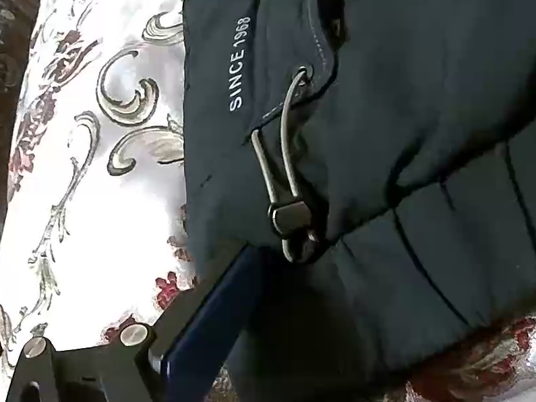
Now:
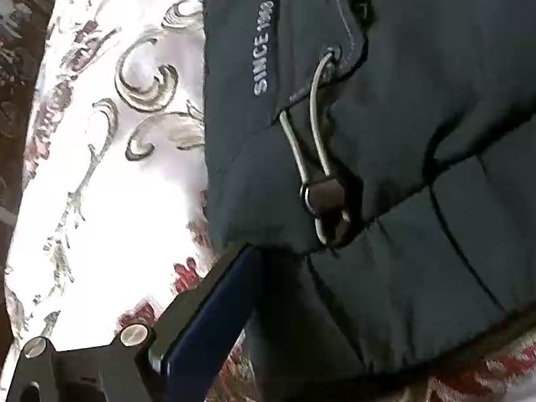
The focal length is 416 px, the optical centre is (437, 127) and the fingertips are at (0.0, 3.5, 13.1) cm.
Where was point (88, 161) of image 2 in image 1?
[71, 174]
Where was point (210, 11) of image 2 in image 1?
[189, 25]
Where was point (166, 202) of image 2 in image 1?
[147, 216]
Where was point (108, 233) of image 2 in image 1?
[92, 247]
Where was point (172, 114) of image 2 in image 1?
[153, 128]
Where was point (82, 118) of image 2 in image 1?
[65, 131]
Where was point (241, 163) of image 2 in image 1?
[217, 180]
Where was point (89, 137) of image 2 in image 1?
[71, 150]
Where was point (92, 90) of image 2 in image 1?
[74, 102]
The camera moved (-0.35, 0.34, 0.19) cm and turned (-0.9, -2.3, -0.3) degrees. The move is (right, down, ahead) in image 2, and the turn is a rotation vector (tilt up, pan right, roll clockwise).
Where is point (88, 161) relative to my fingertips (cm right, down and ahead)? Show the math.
In image 1: (71, 174)
Lens distortion: too large to triangulate
Depth: about 16.6 cm
Right of the camera: about -19.0 cm
Down from the camera: about 1.9 cm
Offset = (right, down, depth) - fingertips = (-19.0, 1.9, 16.6) - (0.0, 3.5, 13.1) = (-19.0, -1.6, 3.5) cm
Between the fingers? no
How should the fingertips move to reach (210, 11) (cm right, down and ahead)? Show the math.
In image 1: (189, 25)
Lens distortion: too large to triangulate
Depth: about 21.5 cm
Right of the camera: about -13.6 cm
Down from the camera: about -6.9 cm
Offset = (right, down, depth) - fingertips = (-13.6, -6.9, 21.5) - (0.0, 3.5, 13.1) = (-13.6, -10.4, 8.4) cm
Between the fingers? no
